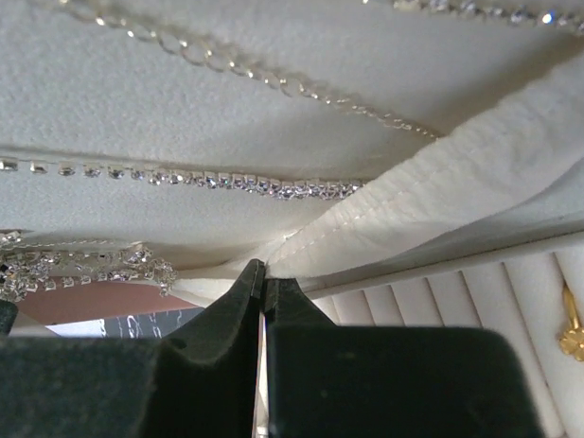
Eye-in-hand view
In this picture, how far from the camera is the gold earring at (x=582, y=341)? Use inches. Roughly is fine.
4
Next, the distance between the spot at (x=53, y=146) and the gold earring at (x=582, y=341). Use inches. Roughly is fine.
5
What is the depth value of the spot at (x=417, y=293)? Use inches. Roughly is fine.
6
I need the depth offset of the spot at (x=471, y=322) relative to the spot at (x=53, y=146), please. Use inches. Roughly is fine.
2
Camera distance of the spot at (x=275, y=134)? Use inches. Roughly is fine.
4
Report the depth value at the spot at (x=62, y=104). Use inches. Roughly is fine.
3
